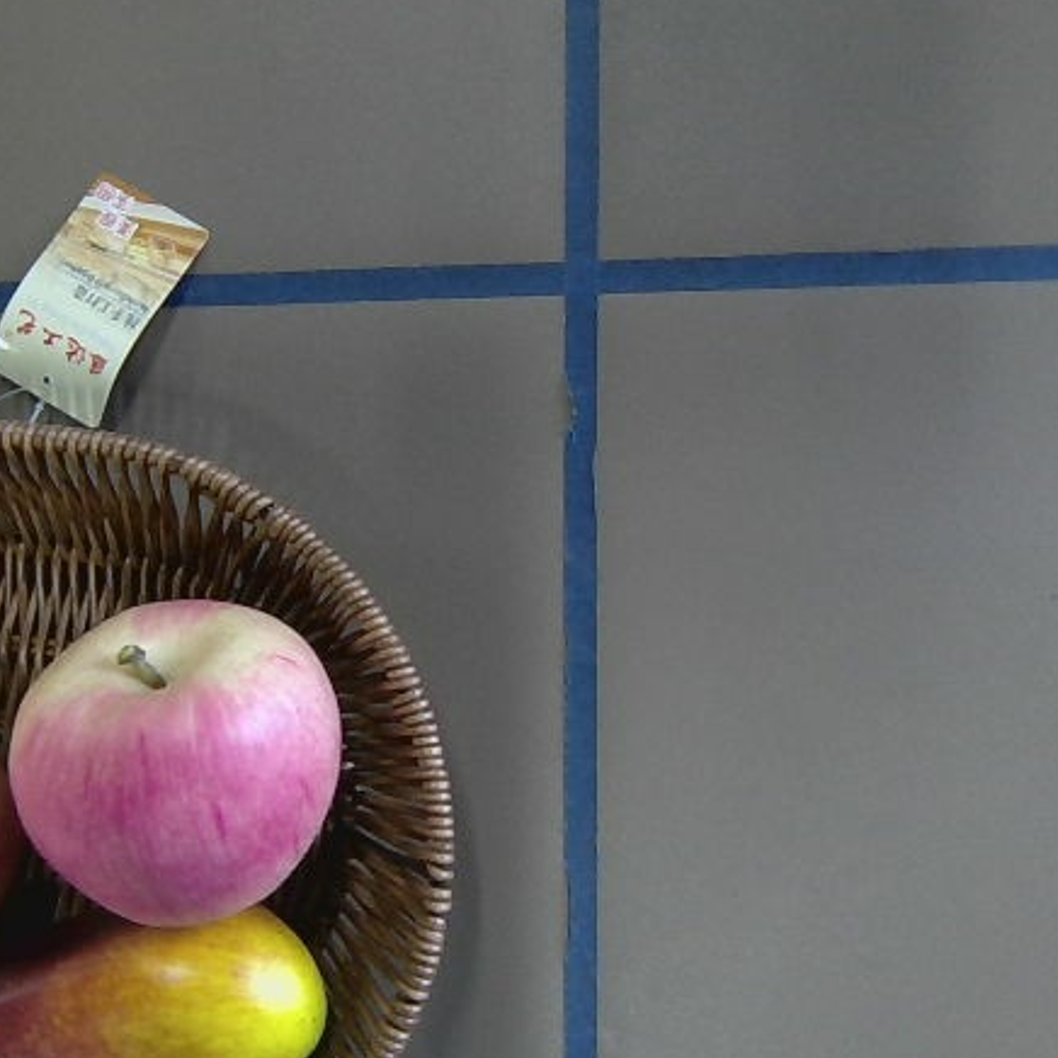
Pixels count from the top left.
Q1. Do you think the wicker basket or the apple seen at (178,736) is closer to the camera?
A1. The apple

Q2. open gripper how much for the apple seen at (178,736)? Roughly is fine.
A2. 3 inches

